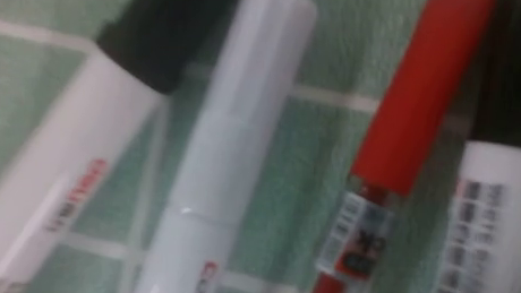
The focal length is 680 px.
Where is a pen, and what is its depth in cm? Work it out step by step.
Location: (137, 62)
Endpoints: (15, 160), (83, 207)
Apparent span = √((83 - 15)² + (207 - 160)²) = 83 px
Actual span ≈ 1.7 cm
Distance from the camera = focal length × actual span / apparent span = 680 × 1.7 / 83 = 13.9 cm
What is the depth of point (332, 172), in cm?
14.7
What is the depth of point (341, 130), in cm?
14.6
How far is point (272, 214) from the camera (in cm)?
15.0
